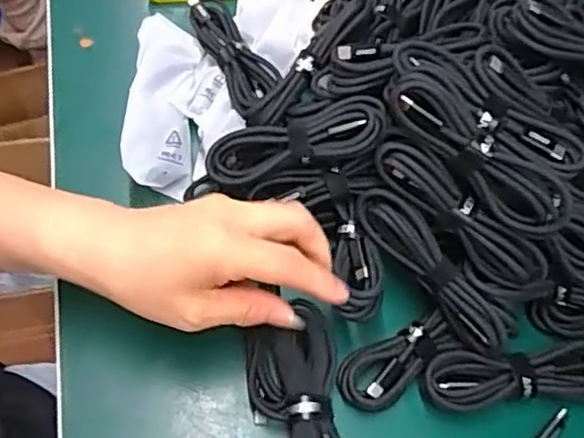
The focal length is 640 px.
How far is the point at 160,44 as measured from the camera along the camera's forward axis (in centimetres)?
46.9

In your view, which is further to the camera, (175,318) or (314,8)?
(314,8)

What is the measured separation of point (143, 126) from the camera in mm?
430

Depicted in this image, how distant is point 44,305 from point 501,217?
26.14 inches

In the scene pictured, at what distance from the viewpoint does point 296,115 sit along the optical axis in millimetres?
396

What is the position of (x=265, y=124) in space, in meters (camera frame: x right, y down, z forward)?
(-0.016, -0.058, 0.395)

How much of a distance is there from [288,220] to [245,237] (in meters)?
0.027

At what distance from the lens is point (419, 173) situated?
35.0 cm

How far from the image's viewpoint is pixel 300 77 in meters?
0.411

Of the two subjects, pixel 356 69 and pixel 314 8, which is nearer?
pixel 356 69

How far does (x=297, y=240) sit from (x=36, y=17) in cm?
72.5

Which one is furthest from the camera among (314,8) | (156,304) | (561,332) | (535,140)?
(314,8)

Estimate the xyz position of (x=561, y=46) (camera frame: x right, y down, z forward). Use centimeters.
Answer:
(15.8, -10.1, 38.6)

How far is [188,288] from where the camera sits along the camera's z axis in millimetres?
315

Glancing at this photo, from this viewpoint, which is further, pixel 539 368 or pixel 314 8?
pixel 314 8

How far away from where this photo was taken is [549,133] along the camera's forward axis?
0.353 m

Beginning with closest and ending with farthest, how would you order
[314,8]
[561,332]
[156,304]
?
[156,304] → [561,332] → [314,8]

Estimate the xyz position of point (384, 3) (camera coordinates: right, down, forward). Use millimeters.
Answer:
(65, -152, 458)

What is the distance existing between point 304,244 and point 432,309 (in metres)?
0.107

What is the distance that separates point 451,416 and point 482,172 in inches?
5.78

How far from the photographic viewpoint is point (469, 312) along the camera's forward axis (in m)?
0.370

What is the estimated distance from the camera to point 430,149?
1.145 feet

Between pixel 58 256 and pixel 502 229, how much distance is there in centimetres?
23.8
